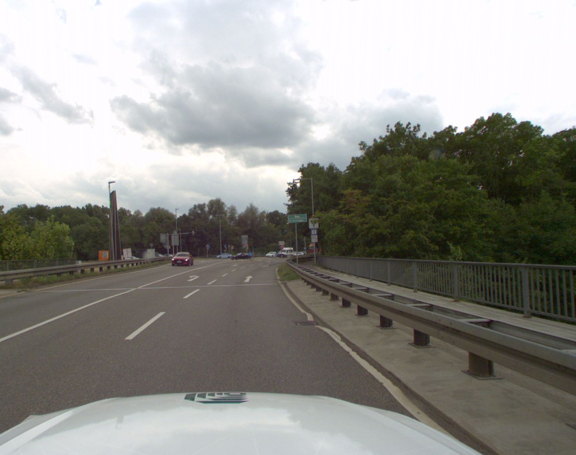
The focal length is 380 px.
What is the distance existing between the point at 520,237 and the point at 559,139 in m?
24.1

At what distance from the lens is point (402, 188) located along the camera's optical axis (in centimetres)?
3355

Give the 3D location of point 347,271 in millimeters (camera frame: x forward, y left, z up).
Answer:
(22062, -3059, -2433)

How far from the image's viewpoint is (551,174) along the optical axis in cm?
4781

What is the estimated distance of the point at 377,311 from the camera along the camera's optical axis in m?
6.69

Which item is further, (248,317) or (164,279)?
(164,279)

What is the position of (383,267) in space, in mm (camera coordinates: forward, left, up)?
(15784, -3535, -1561)

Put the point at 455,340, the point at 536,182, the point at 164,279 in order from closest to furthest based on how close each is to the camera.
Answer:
the point at 455,340
the point at 164,279
the point at 536,182

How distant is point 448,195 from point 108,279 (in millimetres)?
24968

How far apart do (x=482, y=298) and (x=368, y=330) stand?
3702mm

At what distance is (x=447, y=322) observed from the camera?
466cm

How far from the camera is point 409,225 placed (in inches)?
1072

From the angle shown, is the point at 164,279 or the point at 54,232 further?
the point at 54,232

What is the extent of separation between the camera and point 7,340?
5476 mm

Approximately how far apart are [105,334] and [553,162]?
48534 mm

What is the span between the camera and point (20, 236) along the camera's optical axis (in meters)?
22.6

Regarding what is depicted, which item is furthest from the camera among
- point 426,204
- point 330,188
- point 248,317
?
point 330,188

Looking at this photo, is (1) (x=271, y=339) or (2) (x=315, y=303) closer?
(1) (x=271, y=339)

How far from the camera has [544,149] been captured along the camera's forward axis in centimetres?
4428

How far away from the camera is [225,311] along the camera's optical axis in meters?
9.43

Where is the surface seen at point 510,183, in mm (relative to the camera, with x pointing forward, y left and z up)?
(50882, -25038, 4865)

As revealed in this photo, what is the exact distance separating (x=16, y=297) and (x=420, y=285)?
507 inches

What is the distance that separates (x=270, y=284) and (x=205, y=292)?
4970mm
